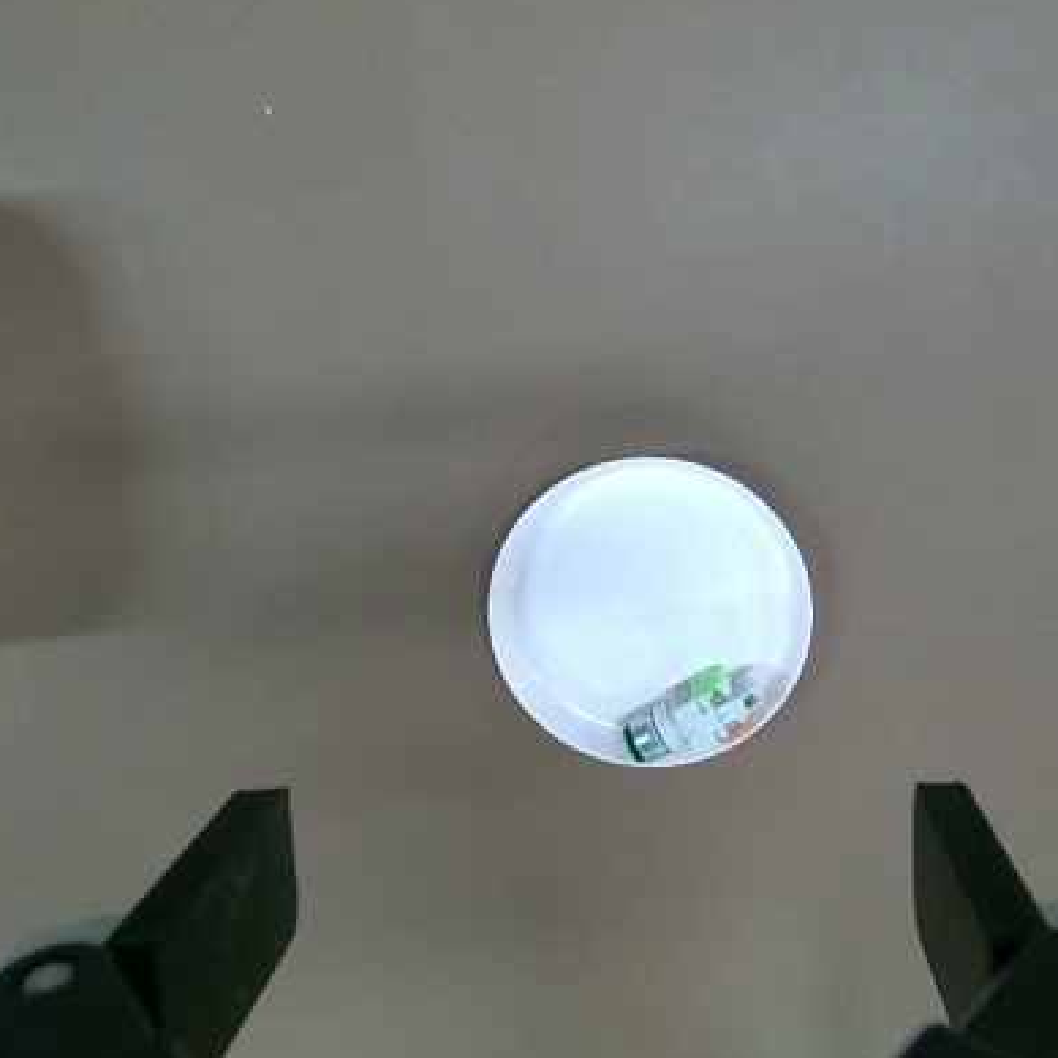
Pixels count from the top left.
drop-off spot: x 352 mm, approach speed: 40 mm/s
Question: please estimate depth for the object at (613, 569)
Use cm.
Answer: 60.5

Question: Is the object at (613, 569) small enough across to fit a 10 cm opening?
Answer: no

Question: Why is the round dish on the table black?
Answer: The round dish isn't black; it is white.

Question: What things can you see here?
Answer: A round dish, small multicoloured pieces, gripper fingers

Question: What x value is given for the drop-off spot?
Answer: 352 mm

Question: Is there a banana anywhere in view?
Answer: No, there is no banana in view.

